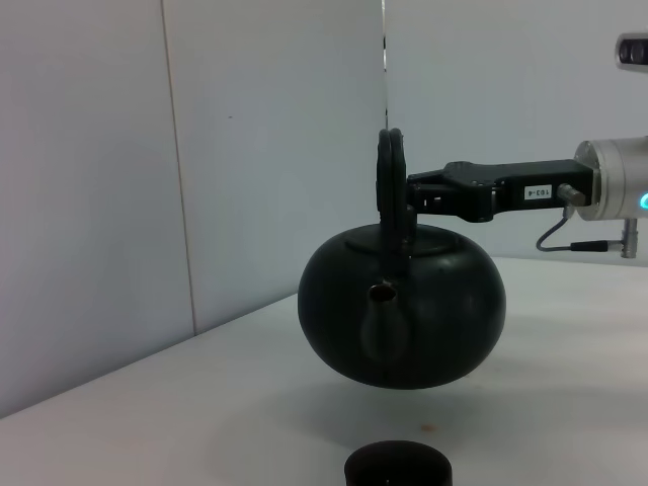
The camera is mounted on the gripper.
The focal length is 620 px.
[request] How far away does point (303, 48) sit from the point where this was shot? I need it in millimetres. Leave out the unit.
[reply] 733
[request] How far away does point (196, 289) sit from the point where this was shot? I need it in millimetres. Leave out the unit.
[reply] 622
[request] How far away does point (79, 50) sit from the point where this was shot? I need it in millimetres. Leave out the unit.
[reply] 501
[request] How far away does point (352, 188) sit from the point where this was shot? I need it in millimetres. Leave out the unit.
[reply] 841
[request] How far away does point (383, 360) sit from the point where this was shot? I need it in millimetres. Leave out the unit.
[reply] 343
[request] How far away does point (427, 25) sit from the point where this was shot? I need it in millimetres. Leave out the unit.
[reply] 843
